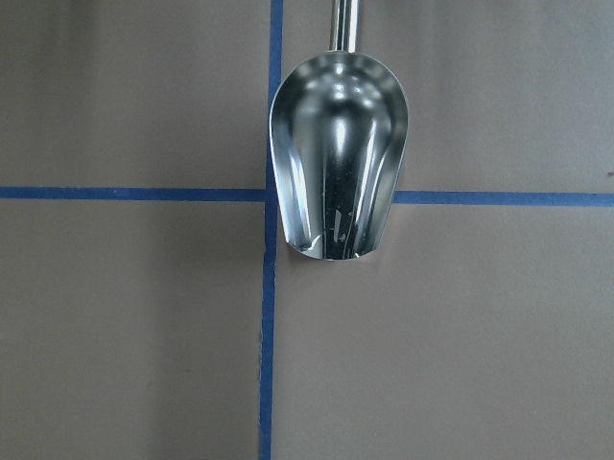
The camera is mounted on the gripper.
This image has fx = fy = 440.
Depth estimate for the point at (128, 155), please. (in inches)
14.1 in

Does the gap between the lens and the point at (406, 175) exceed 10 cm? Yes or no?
yes

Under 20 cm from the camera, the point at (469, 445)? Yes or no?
no

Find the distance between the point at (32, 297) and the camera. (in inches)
14.0 in

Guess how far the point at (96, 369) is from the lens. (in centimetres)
35.1 cm

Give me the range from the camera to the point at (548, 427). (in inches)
13.0 in

